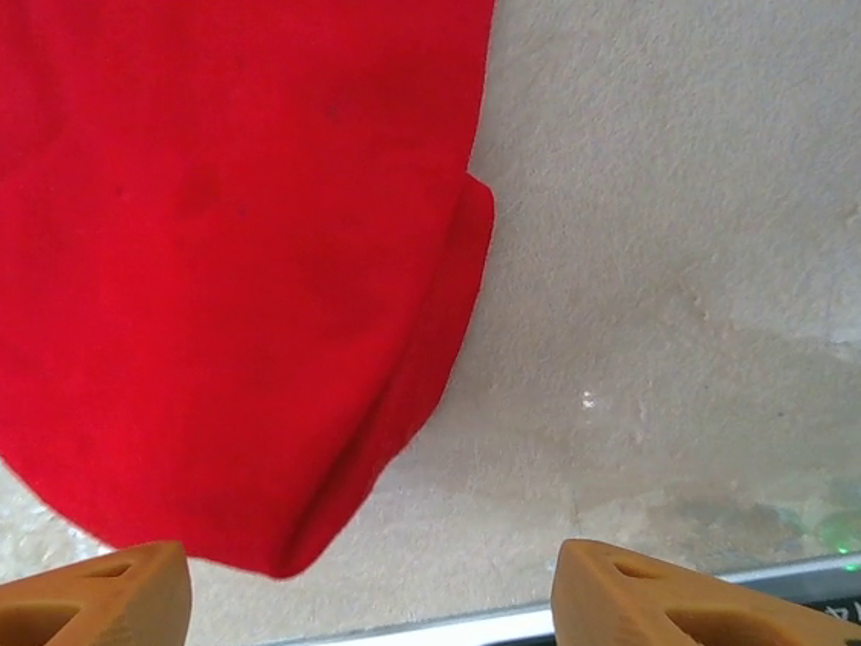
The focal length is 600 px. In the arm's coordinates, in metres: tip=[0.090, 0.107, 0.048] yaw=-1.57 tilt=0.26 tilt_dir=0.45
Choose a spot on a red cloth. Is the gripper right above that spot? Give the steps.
Red cloth: at (185, 218)
Going straight down, the gripper lands at: (394, 469)
Offset right in the image ≈ -0.042 m
Offset up in the image ≈ 0.053 m
Image right, in the arm's axes = (cos(yaw), sin(yaw)) = (cos(-1.57), sin(-1.57)) = (0.001, -1.000)
Image up, in the arm's axes = (-sin(yaw), cos(yaw)) = (1.000, 0.001)
Move = offset right · image right + offset up · image up = -0.042 · (0.001, -1.000) + 0.053 · (1.000, 0.001) = (0.053, 0.042) m
Target = tip + move = (0.090, 0.107) + (0.053, 0.042) = (0.143, 0.149) m
Distance to move = √(0.053² + 0.042²) = 0.068 m
Lined up (within 0.02 m)? 0.068 ≥ 0.02, so no
